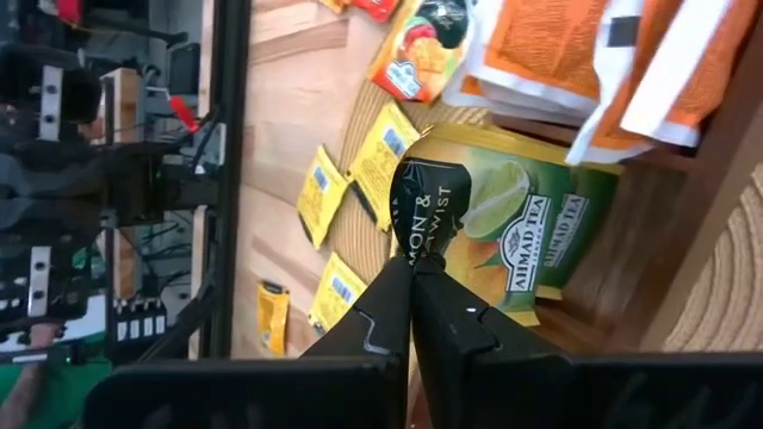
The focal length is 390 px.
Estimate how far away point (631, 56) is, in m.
0.09
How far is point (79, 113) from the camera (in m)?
0.27
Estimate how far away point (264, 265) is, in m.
0.44
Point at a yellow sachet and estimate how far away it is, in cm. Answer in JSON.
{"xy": [394, 135], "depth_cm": 26.0}
